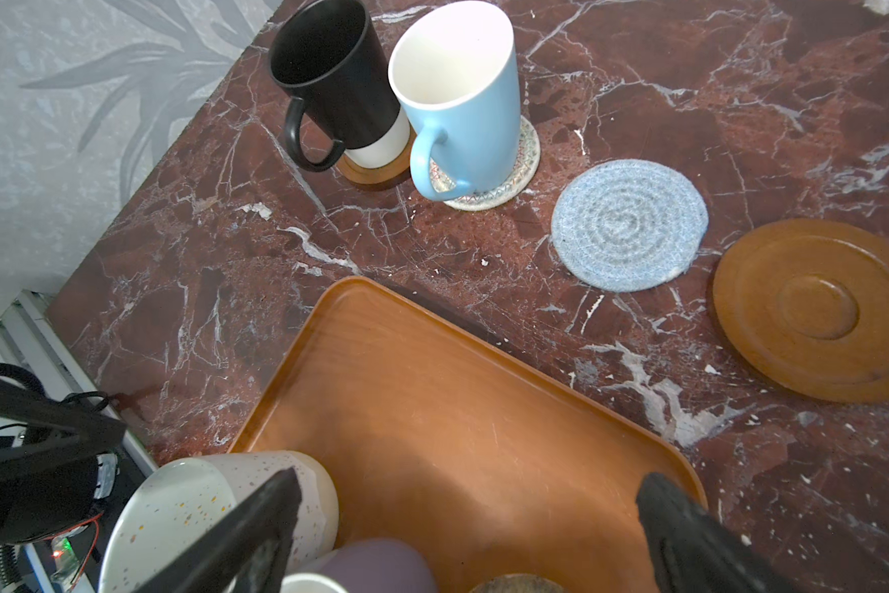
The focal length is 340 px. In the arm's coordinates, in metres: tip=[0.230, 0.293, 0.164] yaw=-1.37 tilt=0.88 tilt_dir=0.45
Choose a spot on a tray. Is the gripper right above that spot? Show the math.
Tray: at (474, 461)
Where the gripper would land: (523, 458)
Gap right in the picture ≈ -0.034 m
Gap up in the picture ≈ -0.002 m
Picture right, in the arm's axes = (cos(yaw), sin(yaw)) = (cos(-1.37), sin(-1.37)) = (0.199, -0.980)
Picture up, in the arm's axes = (-sin(yaw), cos(yaw)) = (0.980, 0.199)
Move = gap right × picture right + gap up × picture up = -0.034 × (0.199, -0.980) + (-0.002) × (0.980, 0.199) = (-0.009, 0.033) m
New position = tip + move = (0.230, 0.293) + (-0.009, 0.033) = (0.221, 0.326) m
Distance to move = √((-0.009)² + 0.033²) = 0.034 m
Lined up (within 0.02 m)? 0.034 ≥ 0.02, so no
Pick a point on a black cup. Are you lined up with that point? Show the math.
Black cup: at (349, 81)
Where the gripper would land: (523, 458)
Gap right in the picture ≈ -0.100 m
Gap up in the picture ≈ 0.244 m
Picture right, in the arm's axes = (cos(yaw), sin(yaw)) = (cos(-1.37), sin(-1.37)) = (0.199, -0.980)
Picture up, in the arm's axes = (-sin(yaw), cos(yaw)) = (0.980, 0.199)
Move = gap right × picture right + gap up × picture up = -0.100 × (0.199, -0.980) + 0.244 × (0.980, 0.199) = (0.219, 0.147) m
New position = tip + move = (0.230, 0.293) + (0.219, 0.147) = (0.449, 0.440) m
Distance to move = √(0.219² + 0.147²) = 0.264 m
Lined up (within 0.02 m)? 0.264 ≥ 0.02, so no
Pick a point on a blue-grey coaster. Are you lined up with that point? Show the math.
Blue-grey coaster: at (629, 222)
Where the gripper would land: (523, 458)
Gap right in the picture ≈ 0.091 m
Gap up in the picture ≈ 0.152 m
Picture right, in the arm's axes = (cos(yaw), sin(yaw)) = (cos(-1.37), sin(-1.37)) = (0.199, -0.980)
Picture up, in the arm's axes = (-sin(yaw), cos(yaw)) = (0.980, 0.199)
Move = gap right × picture right + gap up × picture up = 0.091 × (0.199, -0.980) + 0.152 × (0.980, 0.199) = (0.167, -0.059) m
New position = tip + move = (0.230, 0.293) + (0.167, -0.059) = (0.397, 0.234) m
Distance to move = √(0.167² + (-0.059)²) = 0.177 m
Lined up (within 0.02 m)? 0.177 ≥ 0.02, so no
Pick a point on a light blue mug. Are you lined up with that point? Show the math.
Light blue mug: at (454, 83)
Where the gripper would land: (523, 458)
Gap right in the picture ≈ -0.027 m
Gap up in the picture ≈ 0.252 m
Picture right, in the arm's axes = (cos(yaw), sin(yaw)) = (cos(-1.37), sin(-1.37)) = (0.199, -0.980)
Picture up, in the arm's axes = (-sin(yaw), cos(yaw)) = (0.980, 0.199)
Move = gap right × picture right + gap up × picture up = -0.027 × (0.199, -0.980) + 0.252 × (0.980, 0.199) = (0.242, 0.077) m
New position = tip + move = (0.230, 0.293) + (0.242, 0.077) = (0.472, 0.370) m
Distance to move = √(0.242² + 0.077²) = 0.254 m
Lined up (within 0.02 m)? 0.254 ≥ 0.02, so no
